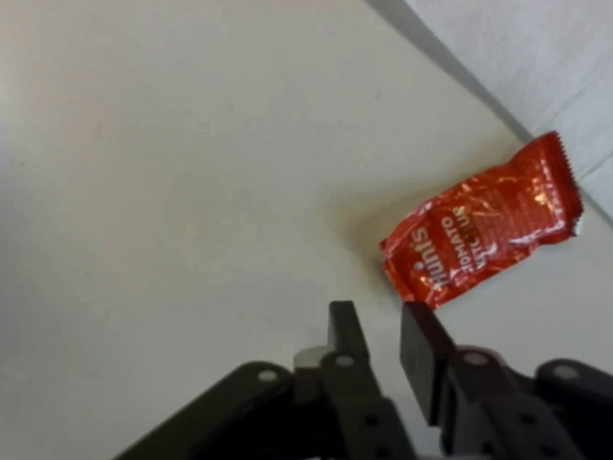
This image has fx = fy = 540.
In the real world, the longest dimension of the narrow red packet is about 6.9cm.
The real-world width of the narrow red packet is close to 3.4cm.
